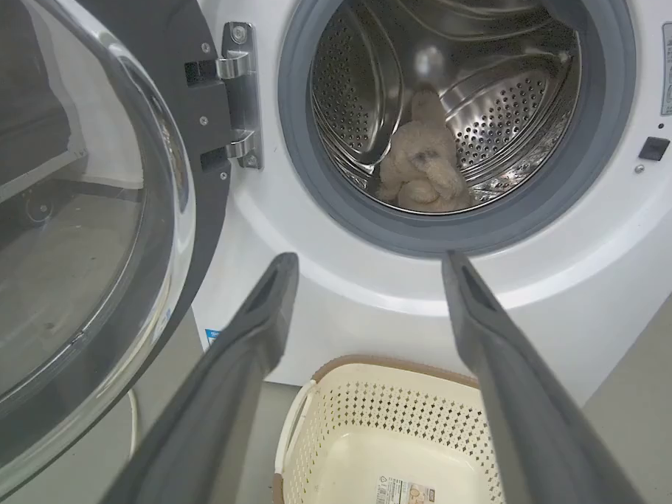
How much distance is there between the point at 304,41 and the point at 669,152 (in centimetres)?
37.0

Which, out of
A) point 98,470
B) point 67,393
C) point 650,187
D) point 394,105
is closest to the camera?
point 67,393

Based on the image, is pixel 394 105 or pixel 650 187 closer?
pixel 650 187

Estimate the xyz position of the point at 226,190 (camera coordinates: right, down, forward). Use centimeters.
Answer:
(-10.8, -6.1, 36.3)

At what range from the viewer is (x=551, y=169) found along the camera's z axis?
38.3cm

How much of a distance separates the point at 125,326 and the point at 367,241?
26.2 cm

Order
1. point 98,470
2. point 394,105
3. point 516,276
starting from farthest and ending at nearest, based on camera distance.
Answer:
point 394,105, point 98,470, point 516,276

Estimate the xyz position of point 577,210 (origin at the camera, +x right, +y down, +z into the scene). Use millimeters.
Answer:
(265, -45, 370)

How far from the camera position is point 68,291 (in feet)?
0.97

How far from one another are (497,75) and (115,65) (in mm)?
658

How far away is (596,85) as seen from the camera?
30.7 centimetres

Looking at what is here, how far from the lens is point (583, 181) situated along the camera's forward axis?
0.35 meters

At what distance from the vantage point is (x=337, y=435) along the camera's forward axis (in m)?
0.56

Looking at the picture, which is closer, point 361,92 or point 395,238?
point 395,238

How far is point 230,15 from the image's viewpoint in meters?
0.33

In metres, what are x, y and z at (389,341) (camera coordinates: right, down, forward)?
(0.074, 0.126, 0.507)

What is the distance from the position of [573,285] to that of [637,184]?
130mm

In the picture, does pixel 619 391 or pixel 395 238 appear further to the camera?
pixel 619 391

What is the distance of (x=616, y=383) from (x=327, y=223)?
65.9cm

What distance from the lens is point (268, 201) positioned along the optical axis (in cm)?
43.3

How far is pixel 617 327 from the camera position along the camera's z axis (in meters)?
0.42

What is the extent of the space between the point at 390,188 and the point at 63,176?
1.566ft

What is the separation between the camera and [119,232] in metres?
0.30
